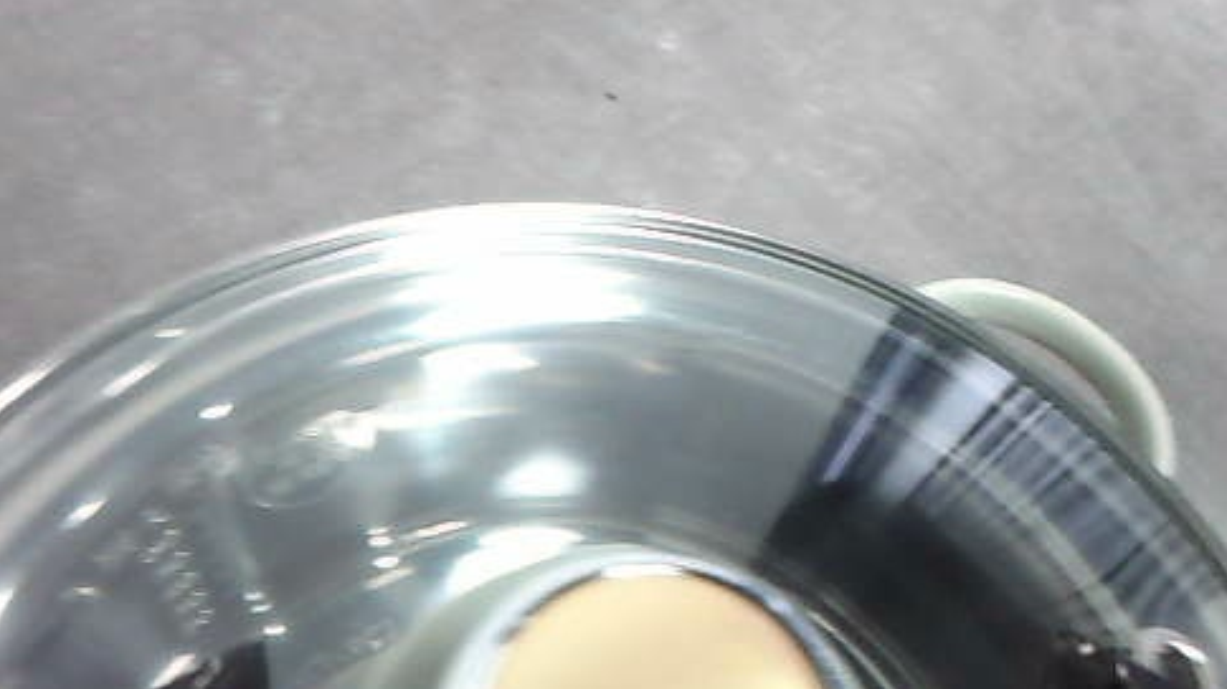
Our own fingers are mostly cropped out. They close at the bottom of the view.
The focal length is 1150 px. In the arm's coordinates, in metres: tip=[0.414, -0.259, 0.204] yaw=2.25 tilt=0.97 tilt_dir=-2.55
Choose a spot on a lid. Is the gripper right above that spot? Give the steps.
Lid: at (594, 528)
Where the gripper would land: (658, 674)
Offset right in the picture: about -0.003 m
Offset up in the picture: about 0.071 m
Picture right, in the arm's axes = (cos(yaw), sin(yaw)) = (cos(2.25), sin(2.25)) = (-0.628, 0.778)
Picture up, in the arm's axes = (-sin(yaw), cos(yaw)) = (-0.778, -0.628)
Move = offset right * picture right + offset up * picture up = -0.003 * (-0.628, 0.778) + 0.071 * (-0.778, -0.628) = (-0.053, -0.047) m
Goal = tip + move = (0.414, -0.259) + (-0.053, -0.047) = (0.361, -0.306) m
Length of the move = sqrt((-0.053)^2 + (-0.047)^2) = 0.071 m
Lined up (within 0.02 m)? 0.071 >= 0.02, so no
